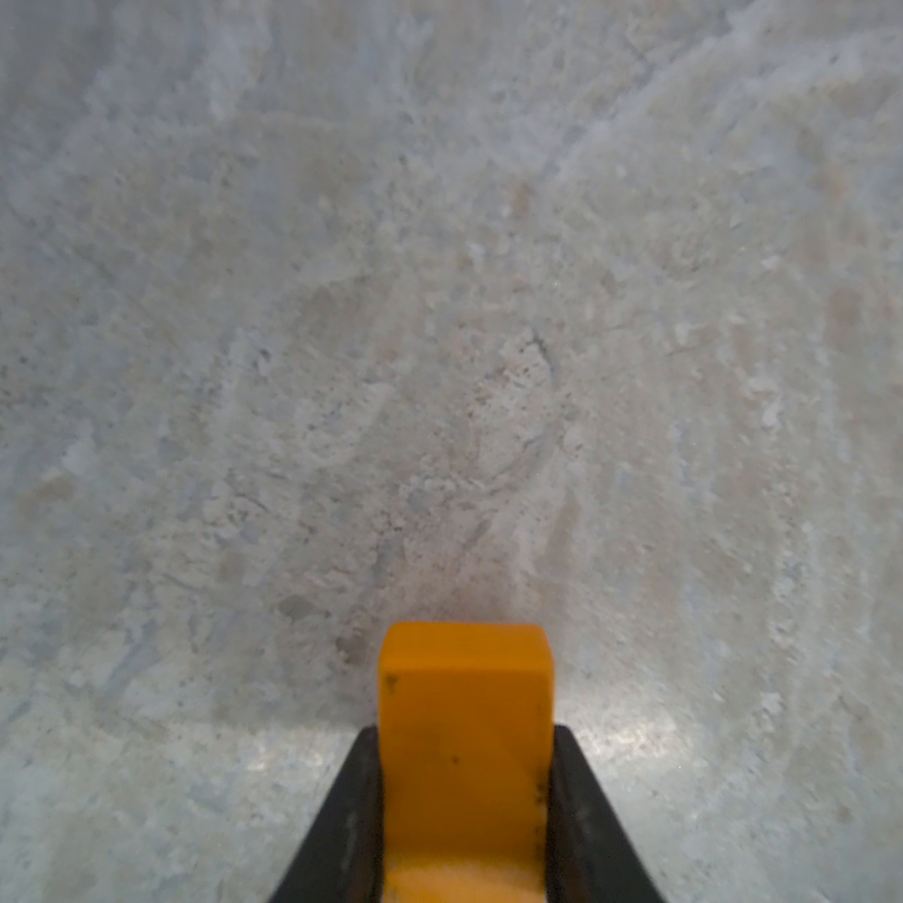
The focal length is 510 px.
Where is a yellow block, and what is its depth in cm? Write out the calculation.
Pixel: (469, 679)
Opposite edges: (381, 763), (549, 763)
Apparent span = 549 - 381 = 168 px
True span: about 2.6 cm
Depth = focal length * true span / apparent span = 510 * 2.6 / 168 = 7.9 cm
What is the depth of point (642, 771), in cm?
10.9
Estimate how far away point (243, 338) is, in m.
0.087
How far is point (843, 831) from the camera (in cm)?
11.7
